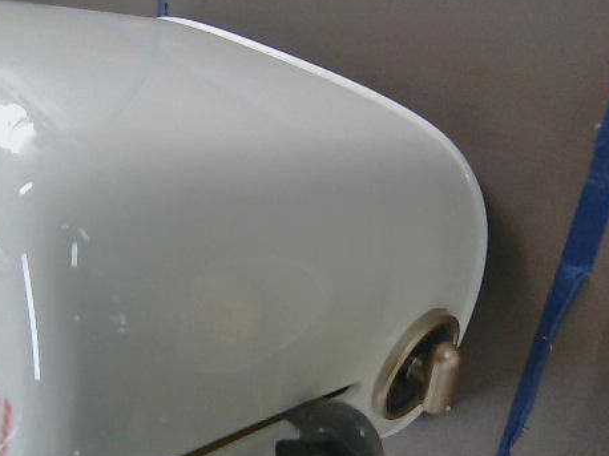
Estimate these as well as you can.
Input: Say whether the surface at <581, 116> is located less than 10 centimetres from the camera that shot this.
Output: no
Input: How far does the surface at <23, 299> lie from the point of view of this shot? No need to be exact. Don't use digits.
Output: eleven centimetres
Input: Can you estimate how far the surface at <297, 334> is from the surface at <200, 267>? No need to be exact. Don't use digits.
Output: three centimetres
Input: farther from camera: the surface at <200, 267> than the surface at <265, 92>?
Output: no
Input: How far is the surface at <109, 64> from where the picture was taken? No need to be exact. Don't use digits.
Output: seventeen centimetres
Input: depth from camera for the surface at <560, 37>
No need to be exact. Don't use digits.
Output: twenty centimetres
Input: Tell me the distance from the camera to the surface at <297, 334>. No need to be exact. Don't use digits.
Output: fifteen centimetres
